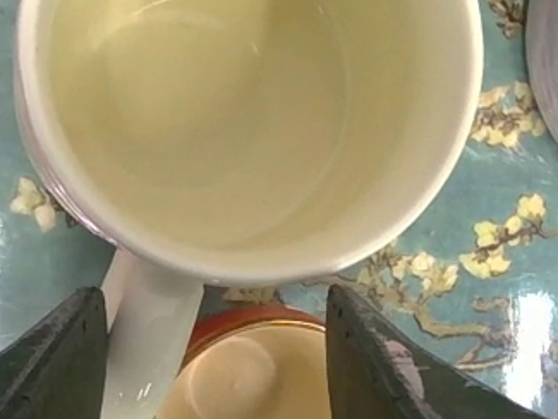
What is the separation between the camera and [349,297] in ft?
0.441

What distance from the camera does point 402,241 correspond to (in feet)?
0.796

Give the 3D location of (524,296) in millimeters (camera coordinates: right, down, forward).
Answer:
(82, 29, 257)

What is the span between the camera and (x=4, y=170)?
0.209 meters

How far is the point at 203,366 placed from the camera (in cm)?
17.9

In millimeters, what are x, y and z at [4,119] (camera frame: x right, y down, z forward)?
(-79, -26, 208)

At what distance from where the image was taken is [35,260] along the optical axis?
21.3 centimetres

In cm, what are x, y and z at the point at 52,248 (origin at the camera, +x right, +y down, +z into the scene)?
(-6.7, 1.1, 21.4)

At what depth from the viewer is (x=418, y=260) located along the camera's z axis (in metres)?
0.245

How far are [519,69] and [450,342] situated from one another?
92mm

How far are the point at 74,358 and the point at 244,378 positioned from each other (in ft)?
0.258

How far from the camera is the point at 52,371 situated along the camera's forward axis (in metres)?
0.097

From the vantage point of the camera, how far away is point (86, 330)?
12.0cm

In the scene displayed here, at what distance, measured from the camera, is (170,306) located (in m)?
0.159
